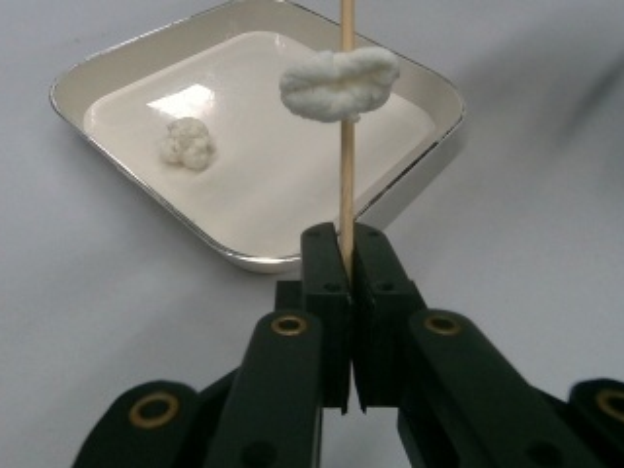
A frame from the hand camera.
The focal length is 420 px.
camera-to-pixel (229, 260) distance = 14.5 cm
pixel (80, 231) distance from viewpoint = 15.8 cm
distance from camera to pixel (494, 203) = 19.1 cm
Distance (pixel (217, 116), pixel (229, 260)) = 9.1 cm
